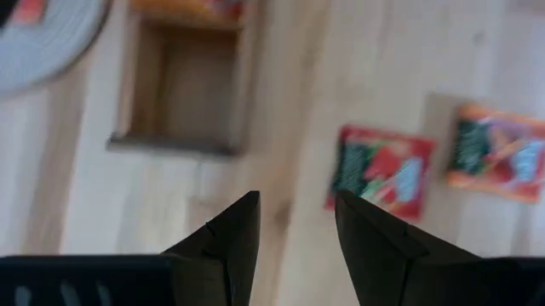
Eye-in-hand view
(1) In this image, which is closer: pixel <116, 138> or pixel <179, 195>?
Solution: pixel <116, 138>
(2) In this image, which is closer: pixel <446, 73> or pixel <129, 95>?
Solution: pixel <129, 95>
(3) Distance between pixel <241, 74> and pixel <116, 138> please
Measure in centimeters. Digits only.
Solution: 10.3
